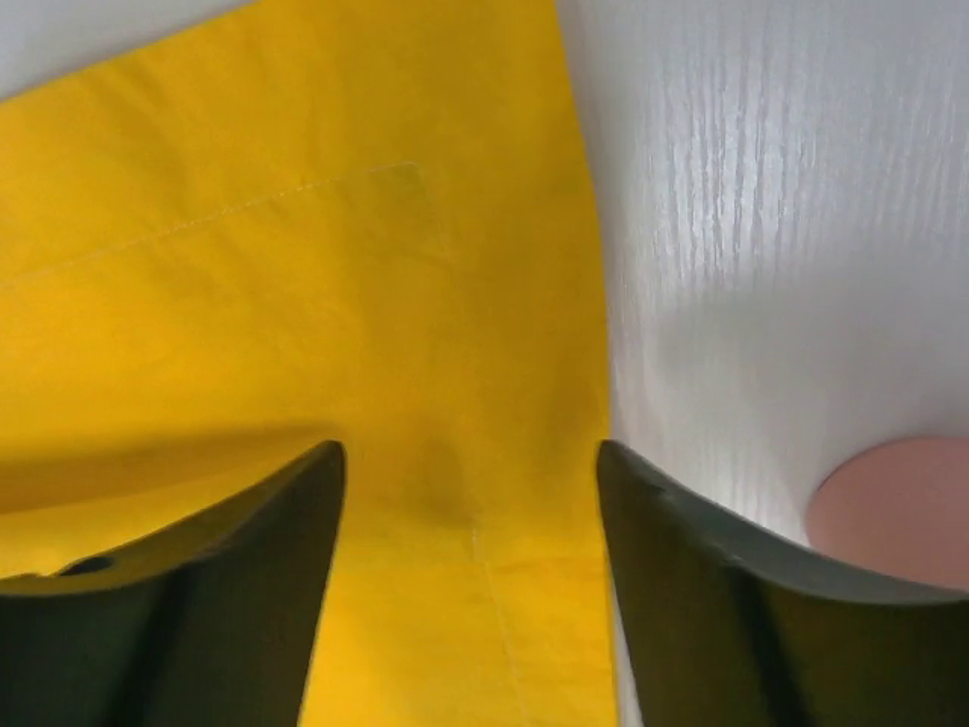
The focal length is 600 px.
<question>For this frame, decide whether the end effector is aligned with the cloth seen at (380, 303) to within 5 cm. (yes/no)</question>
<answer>Yes.</answer>
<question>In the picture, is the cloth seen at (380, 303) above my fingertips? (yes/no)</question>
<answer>Yes.</answer>
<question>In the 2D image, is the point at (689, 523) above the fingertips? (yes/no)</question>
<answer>No.</answer>
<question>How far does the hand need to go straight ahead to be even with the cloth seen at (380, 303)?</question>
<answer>43 mm.</answer>
